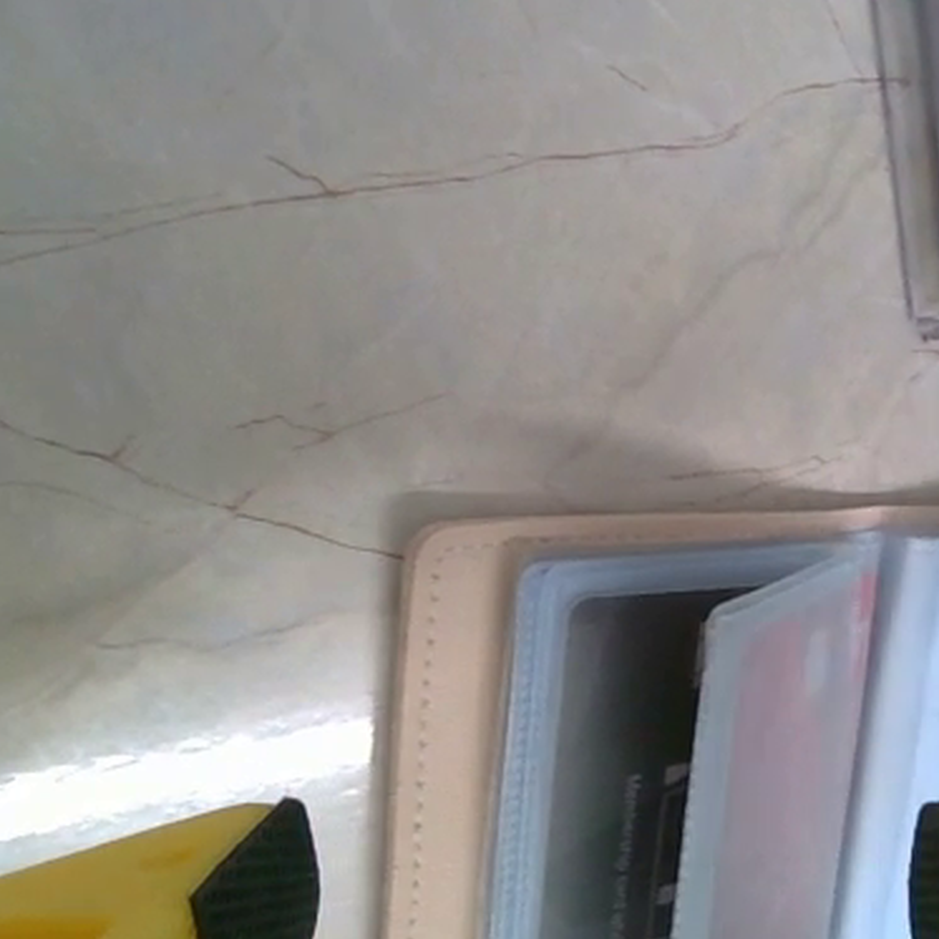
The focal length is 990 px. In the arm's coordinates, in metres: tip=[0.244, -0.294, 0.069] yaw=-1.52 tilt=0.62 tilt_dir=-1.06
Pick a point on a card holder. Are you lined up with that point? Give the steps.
Card holder: pixel (431, 811)
Spot straight below the gripper: (409, 682)
Offset right in the image ≈ 0.002 m
Offset up in the image ≈ -0.020 m
Image right, in the arm's axes = (cos(yaw), sin(yaw)) = (cos(-1.52), sin(-1.52)) = (0.051, -0.999)
Image up, in the arm's axes = (-sin(yaw), cos(yaw)) = (0.999, 0.051)
Move = offset right * image right + offset up * image up = 0.002 * (0.051, -0.999) + (-0.020) * (0.999, 0.051) = (-0.020, -0.003) m
Goal = tip + move = (0.244, -0.294) + (-0.020, -0.003) = (0.224, -0.297) m
Distance to move = sqrt((-0.020)^2 + (-0.003)^2) = 0.02022 m
Lined up (within 0.02 m)? 0.02022 >= 0.02, so no
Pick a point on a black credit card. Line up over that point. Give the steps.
Black credit card: pixel (615, 786)
Spot straight below the gripper: (409, 682)
Offset right in the image ≈ 0.028 m
Offset up in the image ≈ -0.019 m
Image right, in the arm's axes = (cos(yaw), sin(yaw)) = (cos(-1.52), sin(-1.52)) = (0.051, -0.999)
Image up, in the arm's axes = (-sin(yaw), cos(yaw)) = (0.999, 0.051)
Move = offset right * image right + offset up * image up = 0.028 * (0.051, -0.999) + (-0.019) * (0.999, 0.051) = (-0.018, -0.029) m
Goal = tip + move = (0.244, -0.294) + (-0.018, -0.029) = (0.226, -0.323) m
Distance to move = sqrt((-0.018)^2 + (-0.029)^2) = 0.034 m
Lined up to begin with (within 0.02 m)? 0.034 >= 0.02, so no
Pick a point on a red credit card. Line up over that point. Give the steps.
Red credit card: pixel (794, 796)
Spot straight below the gripper: (409, 682)
Offset right in the image ≈ 0.062 m
Offset up in the image ≈ -0.030 m
Image right, in the arm's axes = (cos(yaw), sin(yaw)) = (cos(-1.52), sin(-1.52)) = (0.051, -0.999)
Image up, in the arm's axes = (-sin(yaw), cos(yaw)) = (0.999, 0.051)
Move = offset right * image right + offset up * image up = 0.062 * (0.051, -0.999) + (-0.030) * (0.999, 0.051) = (-0.027, -0.063) m
Goal = tip + move = (0.244, -0.294) + (-0.027, -0.063) = (0.217, -0.357) m
Distance to move = sqrt((-0.027)^2 + (-0.063)^2) = 0.069 m
Lined up to begin with (within 0.02 m)? 0.069 >= 0.02, so no
